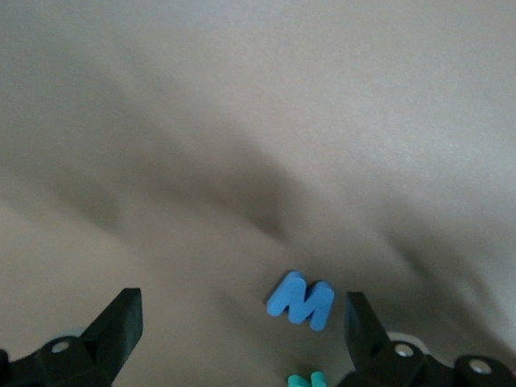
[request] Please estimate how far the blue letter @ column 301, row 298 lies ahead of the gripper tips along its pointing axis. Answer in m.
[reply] 0.047 metres
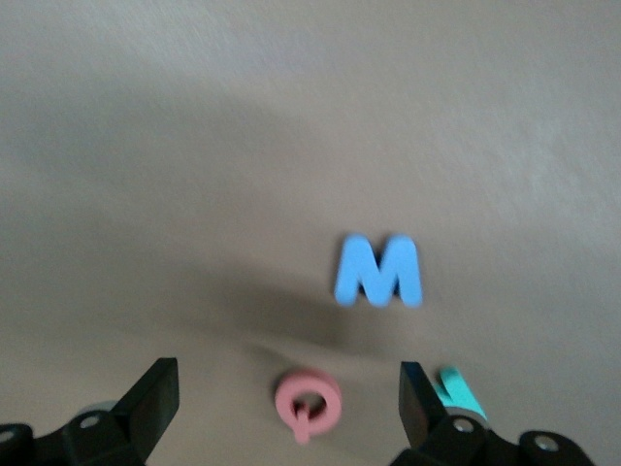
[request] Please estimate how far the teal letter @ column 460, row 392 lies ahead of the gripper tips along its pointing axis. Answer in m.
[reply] 0.012 metres
